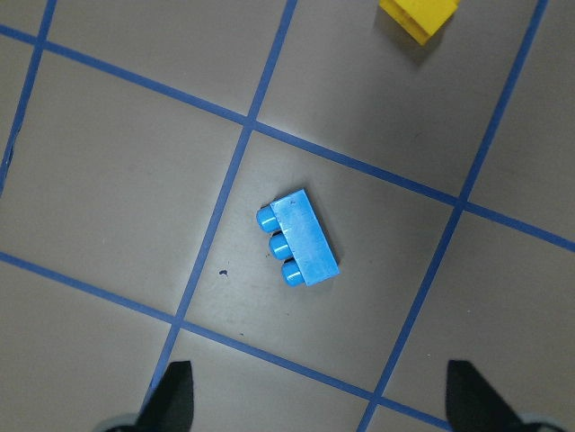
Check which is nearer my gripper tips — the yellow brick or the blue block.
blue block
